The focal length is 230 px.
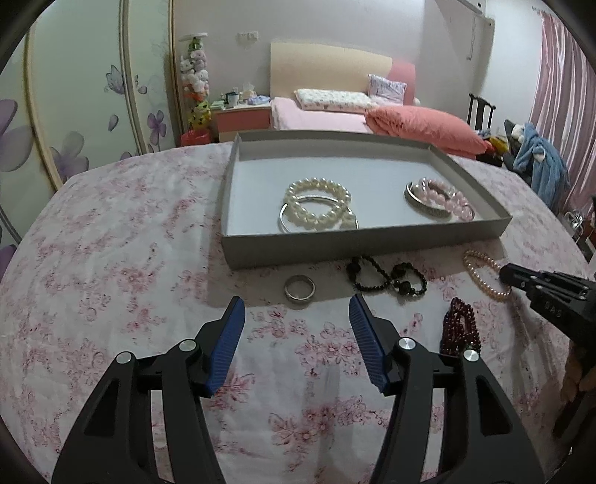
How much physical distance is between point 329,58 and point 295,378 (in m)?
2.306

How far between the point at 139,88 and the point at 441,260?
171.6cm

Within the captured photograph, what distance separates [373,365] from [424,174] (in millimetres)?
325

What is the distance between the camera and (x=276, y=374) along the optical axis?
0.119 metres

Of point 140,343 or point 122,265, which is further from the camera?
point 122,265

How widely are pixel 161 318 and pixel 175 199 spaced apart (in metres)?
0.146

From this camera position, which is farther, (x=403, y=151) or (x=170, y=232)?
(x=403, y=151)

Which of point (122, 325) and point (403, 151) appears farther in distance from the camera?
point (403, 151)

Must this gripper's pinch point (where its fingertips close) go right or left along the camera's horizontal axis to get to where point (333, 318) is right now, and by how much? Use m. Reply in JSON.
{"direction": "right", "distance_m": 0.025}

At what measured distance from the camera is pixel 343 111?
5.205 ft

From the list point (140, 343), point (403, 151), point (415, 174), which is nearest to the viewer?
point (140, 343)

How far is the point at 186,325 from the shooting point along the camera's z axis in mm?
135

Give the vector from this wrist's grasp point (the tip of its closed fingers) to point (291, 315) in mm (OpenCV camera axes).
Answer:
(-4, 14, 17)

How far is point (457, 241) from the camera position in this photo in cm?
19.6

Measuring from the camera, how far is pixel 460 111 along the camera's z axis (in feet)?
6.754

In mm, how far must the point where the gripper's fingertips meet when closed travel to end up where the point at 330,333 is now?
34

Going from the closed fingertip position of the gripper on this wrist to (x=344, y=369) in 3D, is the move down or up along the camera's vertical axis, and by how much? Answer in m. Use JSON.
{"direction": "down", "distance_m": 0.043}

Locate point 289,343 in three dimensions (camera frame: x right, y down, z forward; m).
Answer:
(-0.005, 0.063, 0.133)

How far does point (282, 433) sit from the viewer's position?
3.65 inches

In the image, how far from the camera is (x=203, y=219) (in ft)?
0.685

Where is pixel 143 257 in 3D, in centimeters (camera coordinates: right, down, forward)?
(-13.7, 1.4, 17.2)

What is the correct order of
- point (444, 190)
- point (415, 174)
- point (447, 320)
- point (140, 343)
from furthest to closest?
point (415, 174) > point (444, 190) > point (447, 320) > point (140, 343)

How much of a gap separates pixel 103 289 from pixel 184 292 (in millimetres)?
86

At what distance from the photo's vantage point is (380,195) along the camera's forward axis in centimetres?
25.1

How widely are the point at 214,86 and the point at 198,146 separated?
1930mm

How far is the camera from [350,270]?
16.9 centimetres

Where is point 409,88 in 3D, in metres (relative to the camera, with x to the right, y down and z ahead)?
(1.183, -1.607, 1.802)
